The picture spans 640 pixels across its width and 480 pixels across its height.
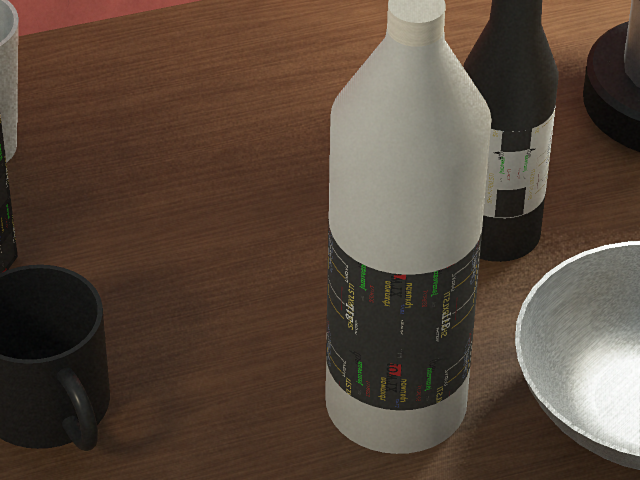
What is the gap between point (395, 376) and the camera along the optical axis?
4.221ft

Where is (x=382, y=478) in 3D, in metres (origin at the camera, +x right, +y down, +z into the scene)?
(0.038, 0.143, 1.322)

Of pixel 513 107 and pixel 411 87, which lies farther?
pixel 513 107

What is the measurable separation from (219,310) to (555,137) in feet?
0.936

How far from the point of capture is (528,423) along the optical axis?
53.30 inches

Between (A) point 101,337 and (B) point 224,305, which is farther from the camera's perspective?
(B) point 224,305

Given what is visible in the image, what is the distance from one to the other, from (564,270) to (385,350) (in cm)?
16.0

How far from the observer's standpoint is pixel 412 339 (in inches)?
49.78

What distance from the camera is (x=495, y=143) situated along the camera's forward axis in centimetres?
138.1

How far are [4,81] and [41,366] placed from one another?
0.255 m

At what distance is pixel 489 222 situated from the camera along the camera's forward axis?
143.0 cm

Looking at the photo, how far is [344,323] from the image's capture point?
4.193 feet

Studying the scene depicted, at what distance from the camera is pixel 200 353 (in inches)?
54.82

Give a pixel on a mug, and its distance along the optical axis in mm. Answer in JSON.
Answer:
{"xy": [57, 383], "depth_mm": 1298}

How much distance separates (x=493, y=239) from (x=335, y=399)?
17.7 cm

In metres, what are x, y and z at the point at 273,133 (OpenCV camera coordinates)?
(-0.033, -0.075, 1.541)

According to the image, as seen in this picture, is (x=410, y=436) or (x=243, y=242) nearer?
(x=410, y=436)

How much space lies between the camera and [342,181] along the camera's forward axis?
1.205 m
